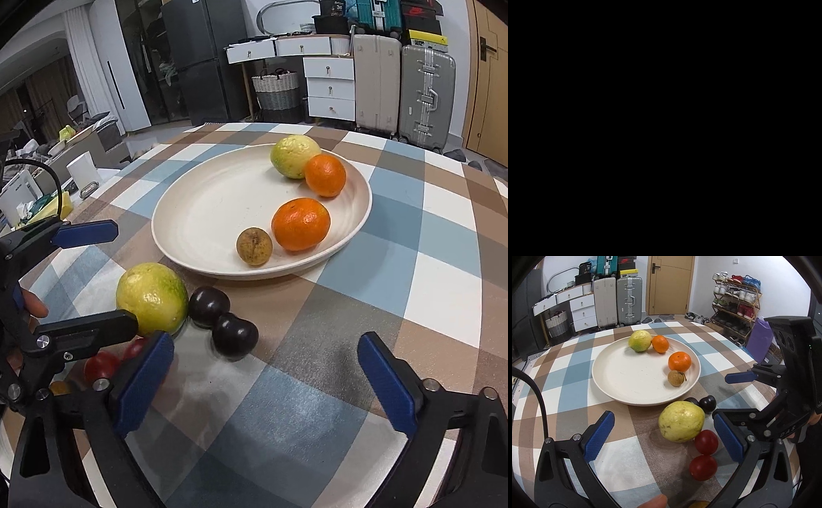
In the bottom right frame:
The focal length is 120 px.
The depth gap between the cream plate seen at column 628, row 380 and the farther shoe rack seen at column 735, row 298 is 908 mm.
The depth gap between the yellow-green guava seen at column 640, row 341 and the farther spot at column 579, row 319 is 1025 mm.
The depth gap between the spot at column 667, row 429 and the farther small brown longan seen at column 676, row 377 is 85 mm.
The depth gap between the spot at column 747, row 324 and the farther spot at column 677, row 285 is 682 mm.
The depth gap between the spot at column 715, row 464 and the farther spot at column 634, row 457 is 27 mm.
Between the yellow-green guava seen at column 640, row 341 and the shoe rack seen at column 735, row 298, the distance is 1666 mm.
